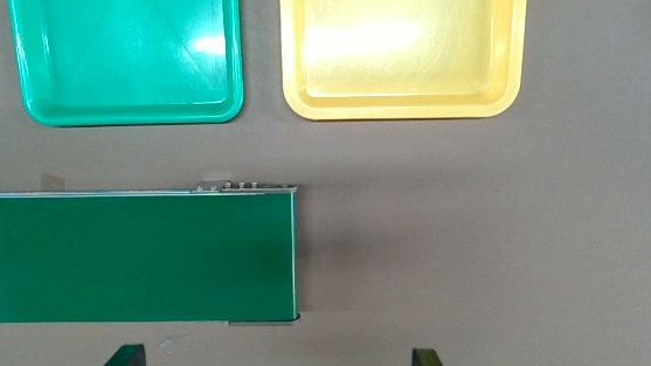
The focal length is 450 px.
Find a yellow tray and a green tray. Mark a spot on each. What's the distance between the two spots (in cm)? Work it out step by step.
Yellow tray: at (404, 2), depth ≈ 50.9 cm
Green tray: at (124, 0), depth ≈ 51.2 cm
Difference in the image plane ≈ 31.9 cm
Depth difference = 51.2 - 50.9 = 0.3 cm
Straight-line distance = sqrt(difference in the image plane^2 + depth difference^2) = sqrt(31.9^2 + 0.3^2) = 31.9 cm
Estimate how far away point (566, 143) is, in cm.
54.3
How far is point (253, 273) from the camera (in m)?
0.508
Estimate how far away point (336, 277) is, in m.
0.582
